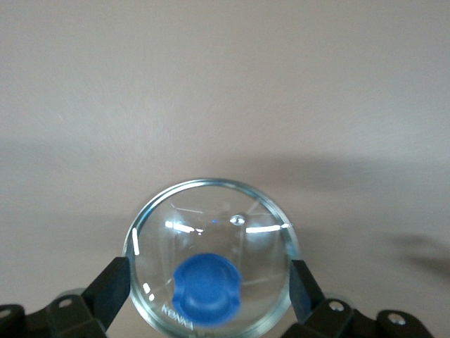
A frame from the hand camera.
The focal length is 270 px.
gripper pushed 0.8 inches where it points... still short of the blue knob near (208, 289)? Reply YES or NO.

YES.

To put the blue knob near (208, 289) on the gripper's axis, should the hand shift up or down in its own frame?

Move down.

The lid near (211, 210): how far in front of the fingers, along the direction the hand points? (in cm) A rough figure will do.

10 centimeters or so.

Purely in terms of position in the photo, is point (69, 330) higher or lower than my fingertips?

In the photo, point (69, 330) appears lower than the fingertips.

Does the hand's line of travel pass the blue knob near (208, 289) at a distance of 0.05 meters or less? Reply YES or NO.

YES.

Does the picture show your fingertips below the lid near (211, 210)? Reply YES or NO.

YES.

